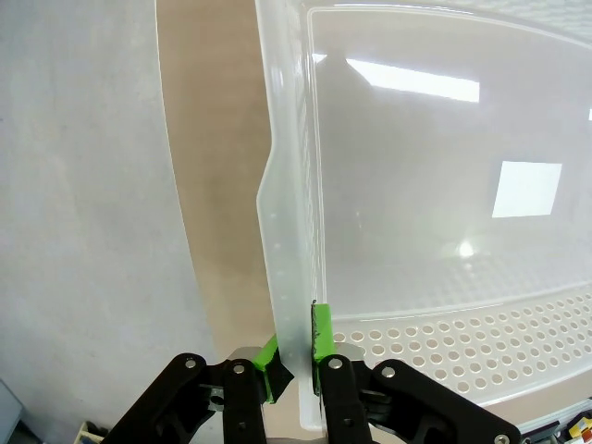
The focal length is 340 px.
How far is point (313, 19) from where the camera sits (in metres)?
0.136

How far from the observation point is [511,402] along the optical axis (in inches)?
10.81

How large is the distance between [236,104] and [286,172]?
0.078 meters

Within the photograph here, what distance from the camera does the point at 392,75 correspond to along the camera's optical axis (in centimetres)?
14.6

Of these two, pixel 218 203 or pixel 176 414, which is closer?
pixel 176 414

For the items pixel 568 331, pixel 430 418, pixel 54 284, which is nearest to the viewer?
pixel 430 418

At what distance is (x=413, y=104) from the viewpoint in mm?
152

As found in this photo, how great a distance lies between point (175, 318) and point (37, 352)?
1.349 metres

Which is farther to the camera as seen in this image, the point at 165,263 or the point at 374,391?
the point at 165,263

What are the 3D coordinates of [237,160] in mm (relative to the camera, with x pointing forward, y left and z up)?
(171, 31, 35)

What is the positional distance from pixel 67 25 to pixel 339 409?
1306 mm

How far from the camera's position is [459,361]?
17.6 centimetres

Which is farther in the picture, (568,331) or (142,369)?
(142,369)

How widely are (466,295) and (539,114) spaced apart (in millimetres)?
128

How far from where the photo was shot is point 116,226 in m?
1.148

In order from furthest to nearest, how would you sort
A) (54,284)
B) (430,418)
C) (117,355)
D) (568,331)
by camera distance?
(117,355), (54,284), (568,331), (430,418)

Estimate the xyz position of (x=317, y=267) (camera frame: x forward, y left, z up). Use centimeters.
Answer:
(19.7, -1.3, -2.4)

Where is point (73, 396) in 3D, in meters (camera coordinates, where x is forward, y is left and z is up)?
(1.880, 1.661, -1.266)

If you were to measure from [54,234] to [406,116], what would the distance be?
151.3 centimetres

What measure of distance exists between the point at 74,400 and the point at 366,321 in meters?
2.748

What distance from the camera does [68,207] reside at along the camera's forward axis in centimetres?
112.3

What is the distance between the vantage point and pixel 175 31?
0.139 metres

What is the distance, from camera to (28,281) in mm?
1339
